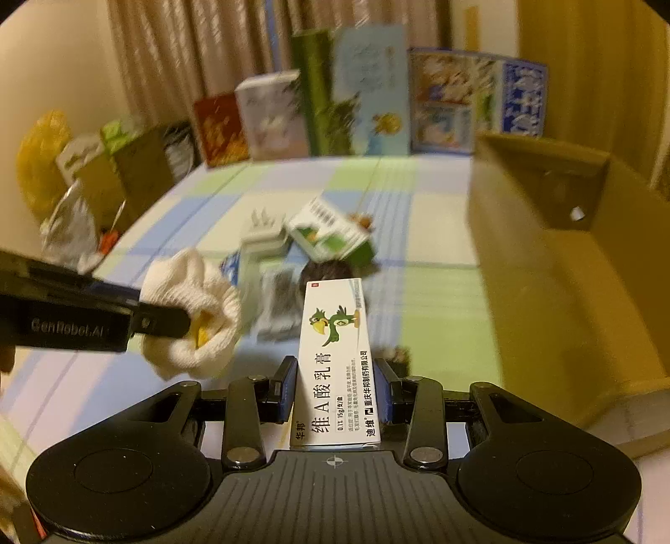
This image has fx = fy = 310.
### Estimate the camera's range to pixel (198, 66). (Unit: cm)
117.6 cm from the camera.

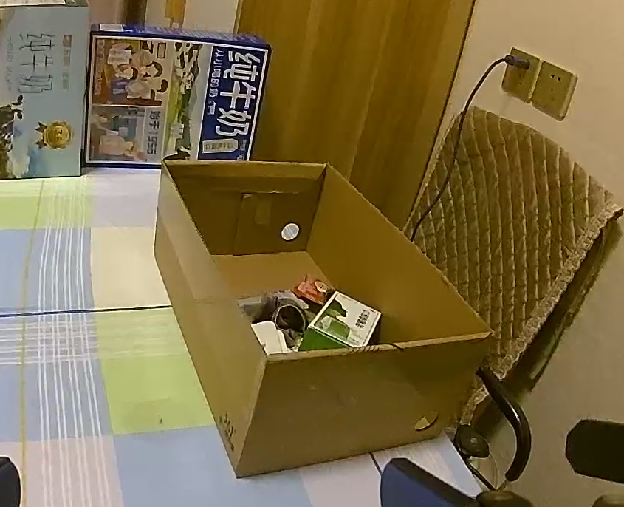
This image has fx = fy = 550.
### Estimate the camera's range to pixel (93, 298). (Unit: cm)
55.4 cm from the camera.

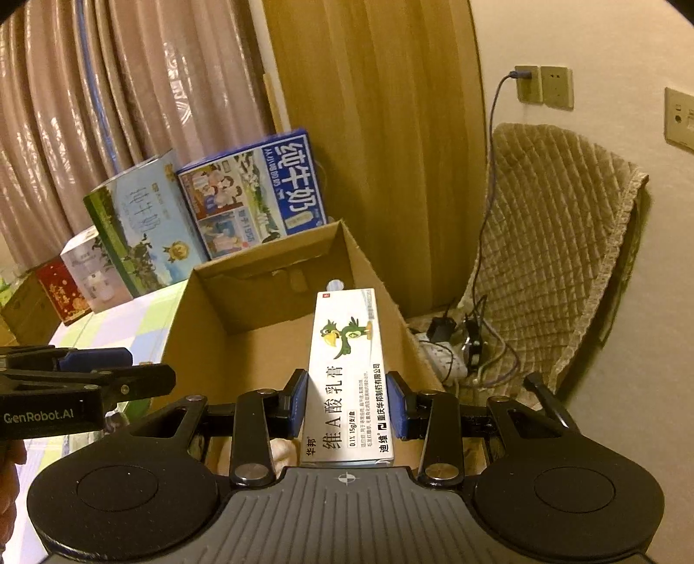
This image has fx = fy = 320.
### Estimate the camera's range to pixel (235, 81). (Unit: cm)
113.5 cm from the camera.

